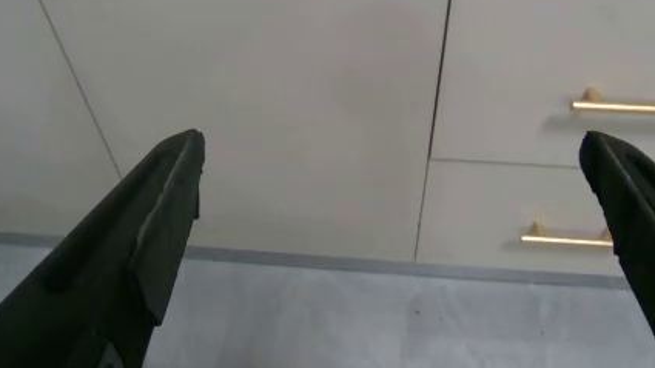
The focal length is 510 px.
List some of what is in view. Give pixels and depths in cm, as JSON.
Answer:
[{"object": "drawers", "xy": [638, 65], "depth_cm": 43.3}]

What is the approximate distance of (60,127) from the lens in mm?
601

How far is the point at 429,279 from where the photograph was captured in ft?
2.521

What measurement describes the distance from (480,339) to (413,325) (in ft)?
0.309

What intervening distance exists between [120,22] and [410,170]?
33.2cm

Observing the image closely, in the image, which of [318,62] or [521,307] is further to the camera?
[521,307]

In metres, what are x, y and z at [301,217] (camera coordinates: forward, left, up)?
(0.659, 0.032, -0.044)

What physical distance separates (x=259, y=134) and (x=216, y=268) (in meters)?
0.341

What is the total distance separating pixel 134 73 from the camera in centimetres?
52.3

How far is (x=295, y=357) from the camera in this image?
72.4 cm

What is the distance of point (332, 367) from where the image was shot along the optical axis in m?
0.710

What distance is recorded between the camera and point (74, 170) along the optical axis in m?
0.660

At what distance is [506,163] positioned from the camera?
1.769 ft

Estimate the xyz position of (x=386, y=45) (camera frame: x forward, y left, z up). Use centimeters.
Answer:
(45.2, -5.4, 12.7)

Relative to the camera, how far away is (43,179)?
68.3 centimetres

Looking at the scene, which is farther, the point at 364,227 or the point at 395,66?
the point at 364,227

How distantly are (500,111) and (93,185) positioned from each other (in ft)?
1.713
